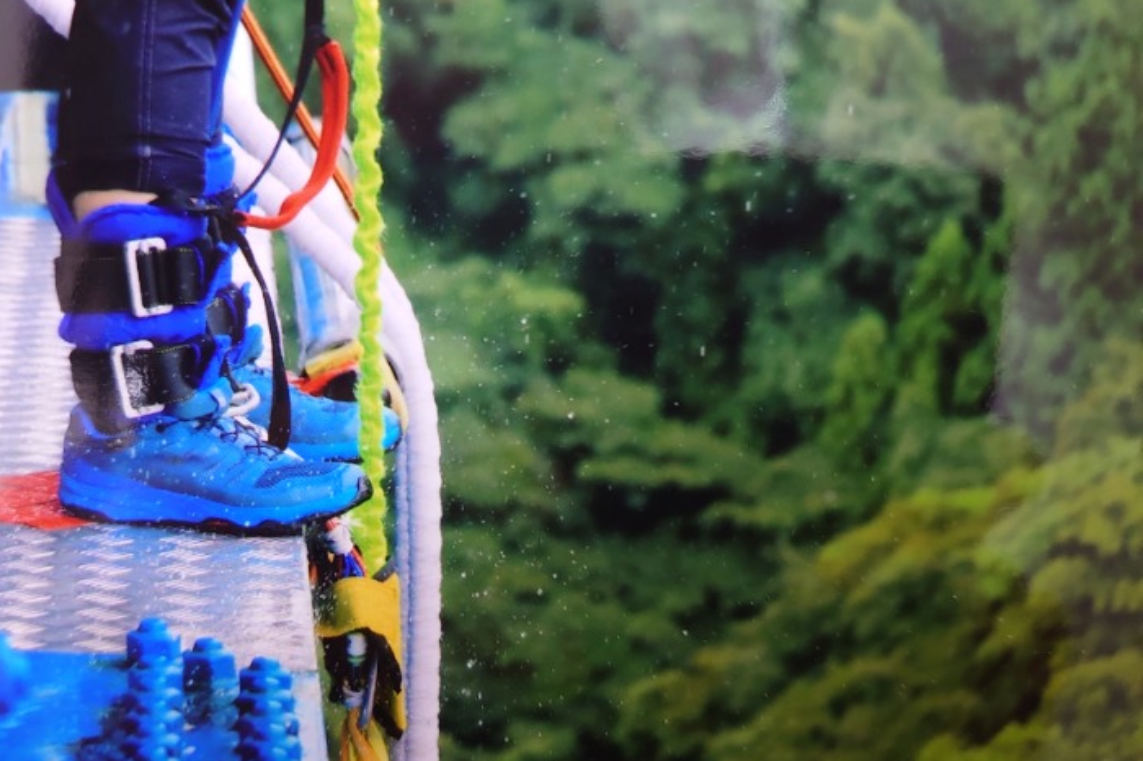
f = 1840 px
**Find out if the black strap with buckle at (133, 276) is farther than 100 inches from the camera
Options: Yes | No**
No

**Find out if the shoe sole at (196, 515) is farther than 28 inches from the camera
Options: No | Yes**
Yes

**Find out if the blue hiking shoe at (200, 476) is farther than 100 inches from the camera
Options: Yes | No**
No

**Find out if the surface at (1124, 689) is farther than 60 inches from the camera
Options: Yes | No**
Yes

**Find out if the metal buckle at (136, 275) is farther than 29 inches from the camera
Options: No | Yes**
Yes

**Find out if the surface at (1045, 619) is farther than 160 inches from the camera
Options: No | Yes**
No

